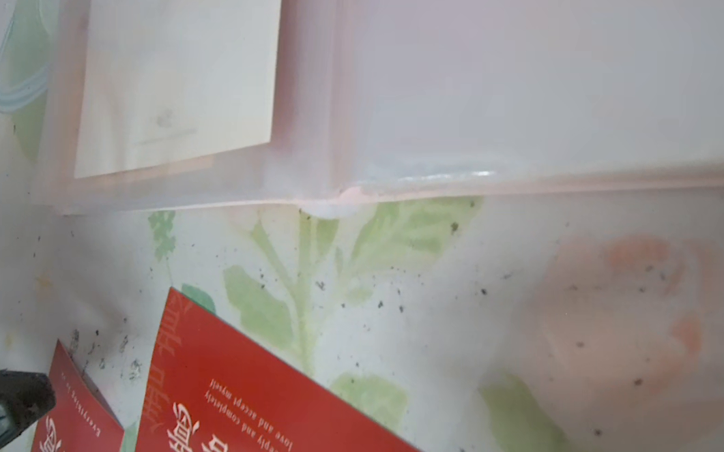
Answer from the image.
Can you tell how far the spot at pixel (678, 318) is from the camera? 9.3 centimetres.
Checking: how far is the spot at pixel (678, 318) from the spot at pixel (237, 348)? 15.0 centimetres.
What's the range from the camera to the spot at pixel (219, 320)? 19.3 centimetres.
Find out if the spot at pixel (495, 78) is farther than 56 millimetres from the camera Yes.
